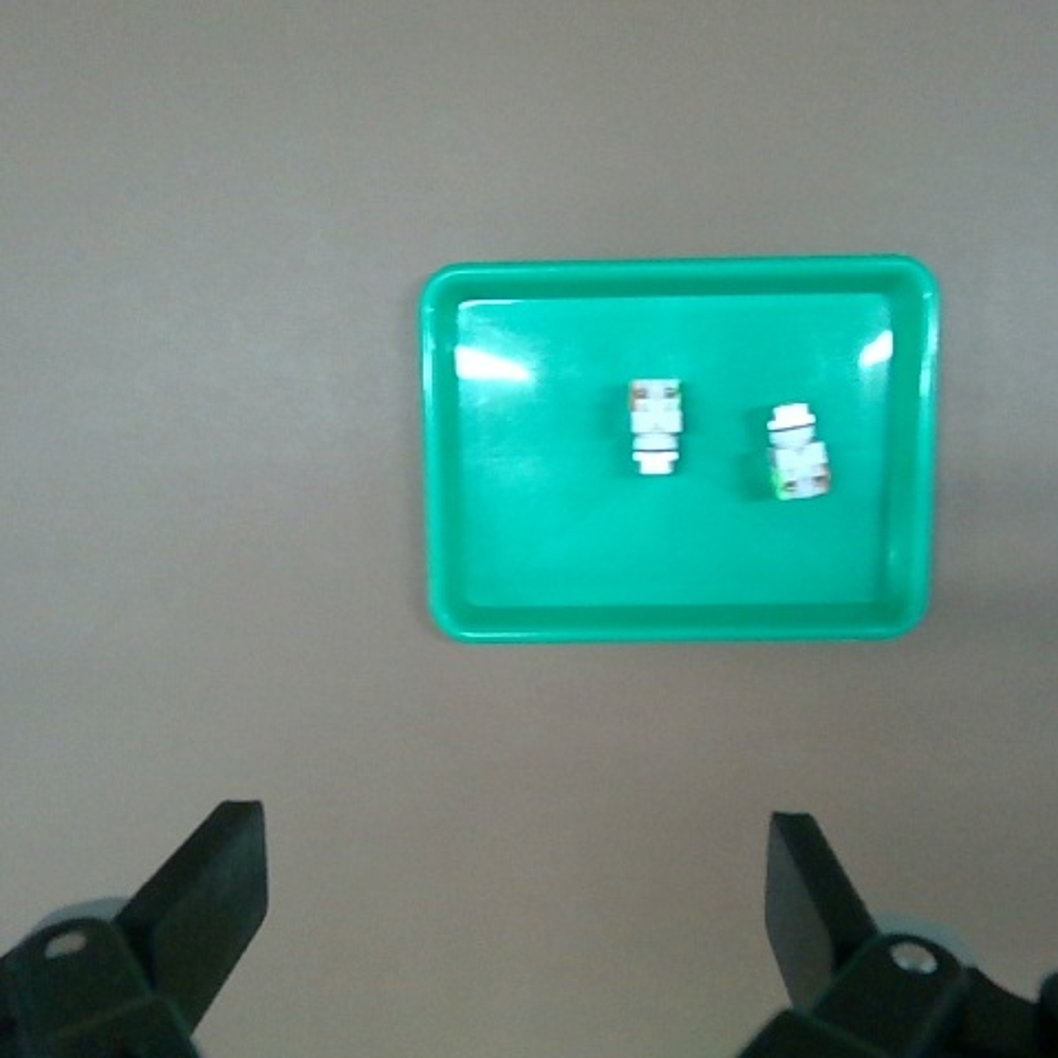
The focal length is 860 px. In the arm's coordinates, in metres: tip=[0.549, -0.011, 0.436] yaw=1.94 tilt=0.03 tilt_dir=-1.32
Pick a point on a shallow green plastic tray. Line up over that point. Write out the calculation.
Shallow green plastic tray: pixel (556, 545)
Going straight down, the gripper lands at: (575, 573)
Gap right in the image: about -0.013 m
Gap up in the image: about 0.021 m
Image right, in the arm's axes = (cos(yaw), sin(yaw)) = (cos(1.94), sin(1.94)) = (-0.361, 0.933)
Image up, in the arm's axes = (-sin(yaw), cos(yaw)) = (-0.933, -0.361)
Move = gap right * image right + gap up * image up = -0.013 * (-0.361, 0.933) + 0.021 * (-0.933, -0.361) = (-0.015, -0.020) m
New position = tip + move = (0.549, -0.011) + (-0.015, -0.020) = (0.534, -0.031) m
Length of the move = sqrt((-0.015)^2 + (-0.020)^2) = 0.025 m
Lined up before the move (within 0.02 m)? 0.025 >= 0.02, so no
